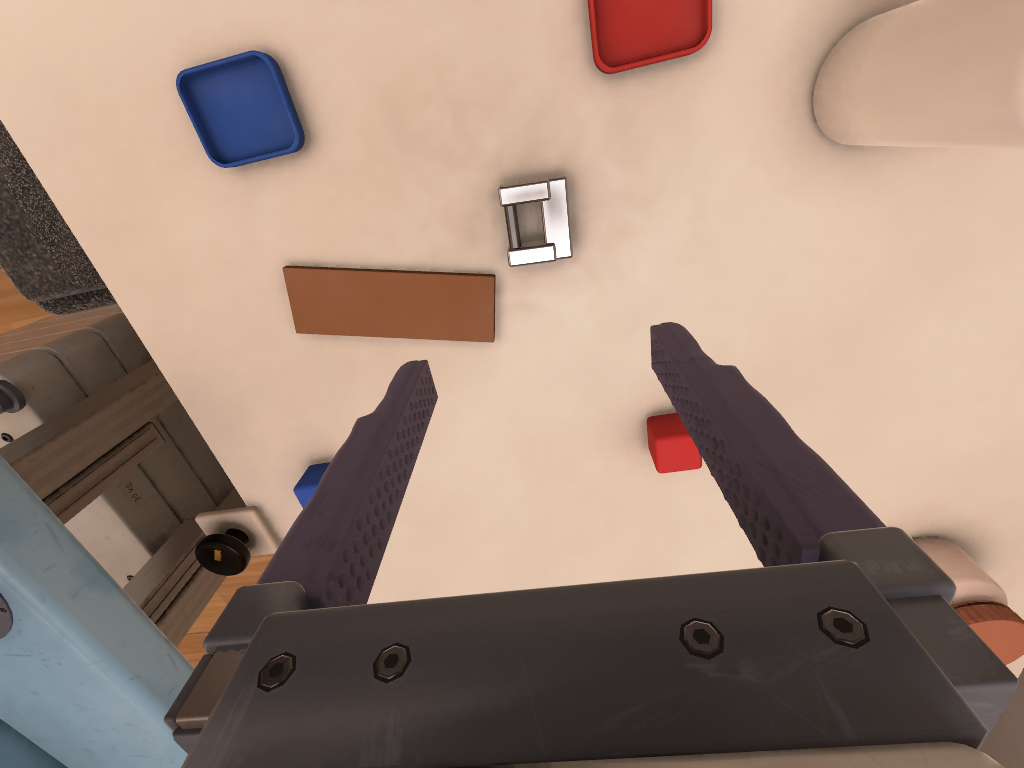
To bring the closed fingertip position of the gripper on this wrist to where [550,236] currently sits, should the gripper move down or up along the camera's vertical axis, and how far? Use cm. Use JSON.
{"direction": "up", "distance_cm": 8.7}

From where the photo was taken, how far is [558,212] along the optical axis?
0.284m

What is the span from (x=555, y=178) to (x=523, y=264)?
0.055 m

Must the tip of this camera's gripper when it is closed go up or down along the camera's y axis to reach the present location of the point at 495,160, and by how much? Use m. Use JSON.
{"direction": "up", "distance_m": 0.133}

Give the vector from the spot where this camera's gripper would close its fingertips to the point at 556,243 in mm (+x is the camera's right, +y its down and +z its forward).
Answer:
(19, -83, 126)

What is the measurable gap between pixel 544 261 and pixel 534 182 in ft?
0.157

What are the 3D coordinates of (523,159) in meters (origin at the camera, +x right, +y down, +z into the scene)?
(0.007, -0.141, 0.284)

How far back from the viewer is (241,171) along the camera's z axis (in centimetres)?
29.5

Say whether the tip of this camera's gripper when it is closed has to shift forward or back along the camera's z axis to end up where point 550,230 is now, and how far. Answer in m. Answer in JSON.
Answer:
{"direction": "forward", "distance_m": 0.122}

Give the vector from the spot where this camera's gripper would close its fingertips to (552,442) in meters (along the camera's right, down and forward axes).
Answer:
(0.025, 0.058, 0.218)

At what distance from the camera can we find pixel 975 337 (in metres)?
0.325

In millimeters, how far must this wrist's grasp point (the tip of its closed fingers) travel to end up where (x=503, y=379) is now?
192

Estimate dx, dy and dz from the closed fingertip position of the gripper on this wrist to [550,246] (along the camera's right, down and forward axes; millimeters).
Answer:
(15, -81, 123)

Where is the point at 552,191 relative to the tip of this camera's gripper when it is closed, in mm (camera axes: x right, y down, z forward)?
(15, -111, 111)

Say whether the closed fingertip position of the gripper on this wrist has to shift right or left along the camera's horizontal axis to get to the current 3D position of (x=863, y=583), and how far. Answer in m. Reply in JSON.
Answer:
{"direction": "right", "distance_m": 0.032}

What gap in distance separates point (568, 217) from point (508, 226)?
0.038m

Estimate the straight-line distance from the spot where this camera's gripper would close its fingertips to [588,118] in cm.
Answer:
18.7

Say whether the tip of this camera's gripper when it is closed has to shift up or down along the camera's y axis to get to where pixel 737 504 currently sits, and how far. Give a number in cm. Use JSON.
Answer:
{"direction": "down", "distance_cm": 3.4}

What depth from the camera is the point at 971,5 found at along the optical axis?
169 mm

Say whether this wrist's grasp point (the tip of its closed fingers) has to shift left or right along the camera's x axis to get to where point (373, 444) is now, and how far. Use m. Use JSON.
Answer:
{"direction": "left", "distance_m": 0.047}
